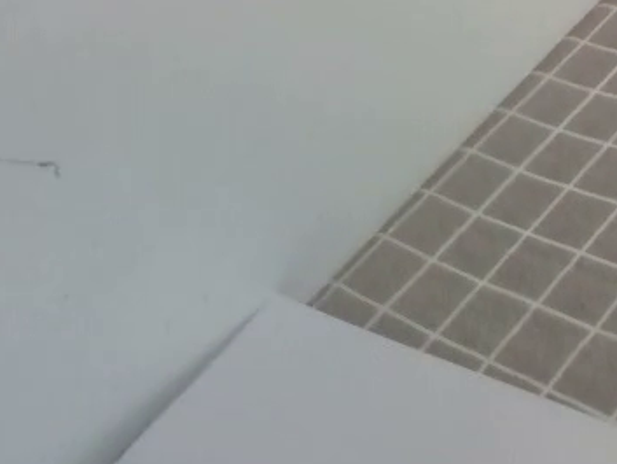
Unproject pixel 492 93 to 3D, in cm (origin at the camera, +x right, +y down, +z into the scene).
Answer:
(13.3, -10.0, 75.6)

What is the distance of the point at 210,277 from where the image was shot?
0.589 metres

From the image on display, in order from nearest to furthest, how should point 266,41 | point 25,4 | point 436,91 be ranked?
point 25,4
point 266,41
point 436,91

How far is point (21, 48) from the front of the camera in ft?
1.456

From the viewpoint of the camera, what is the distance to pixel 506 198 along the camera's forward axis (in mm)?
755

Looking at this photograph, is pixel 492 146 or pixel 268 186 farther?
pixel 492 146

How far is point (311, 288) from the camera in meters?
0.672

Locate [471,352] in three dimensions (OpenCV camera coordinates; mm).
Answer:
(100, 74, 652)

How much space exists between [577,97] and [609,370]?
0.935 feet

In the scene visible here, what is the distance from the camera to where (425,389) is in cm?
61.2

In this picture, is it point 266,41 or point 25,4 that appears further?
point 266,41

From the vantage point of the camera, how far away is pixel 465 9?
27.40 inches

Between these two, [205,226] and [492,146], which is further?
[492,146]

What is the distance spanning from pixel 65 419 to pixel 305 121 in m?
0.207

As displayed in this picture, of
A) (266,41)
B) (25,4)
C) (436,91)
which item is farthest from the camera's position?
(436,91)

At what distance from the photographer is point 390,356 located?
63.3 centimetres

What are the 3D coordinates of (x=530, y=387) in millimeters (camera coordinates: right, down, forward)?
(130, 91, 618)

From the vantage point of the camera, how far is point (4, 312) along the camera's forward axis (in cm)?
50.0

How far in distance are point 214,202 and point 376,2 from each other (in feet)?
0.529

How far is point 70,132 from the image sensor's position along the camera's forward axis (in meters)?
0.478

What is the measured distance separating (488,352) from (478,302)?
0.150 feet

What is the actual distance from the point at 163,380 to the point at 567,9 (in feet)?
1.423

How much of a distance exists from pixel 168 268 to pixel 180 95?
3.78 inches
